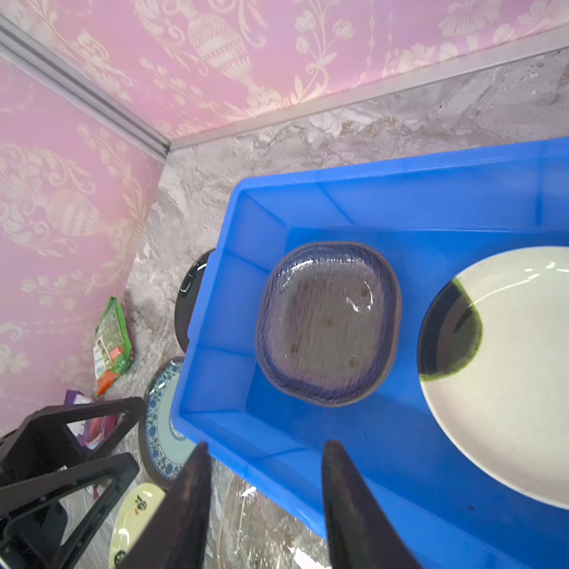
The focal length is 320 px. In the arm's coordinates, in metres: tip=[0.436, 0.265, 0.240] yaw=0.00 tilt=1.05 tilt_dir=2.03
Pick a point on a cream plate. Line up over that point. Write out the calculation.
Cream plate: pixel (567, 348)
Spot straight below the gripper: (431, 440)
Gap right in the image ≈ 0.097 m
Gap up in the image ≈ 0.052 m
Image right, in the arm's axes = (cos(yaw), sin(yaw)) = (cos(0.00), sin(0.00)) = (1.000, 0.000)
Image up, in the arm's axes = (-sin(yaw), cos(yaw)) = (0.000, 1.000)
Move = gap right × image right + gap up × image up = 0.097 × (1.000, 0.000) + 0.052 × (0.000, 1.000) = (0.097, 0.052) m
Target = tip + move = (0.436, 0.265) + (0.097, 0.052) = (0.533, 0.317) m
Distance to move = √(0.097² + 0.052²) = 0.110 m
Lined up to begin with (within 0.02 m)? 0.110 ≥ 0.02, so no
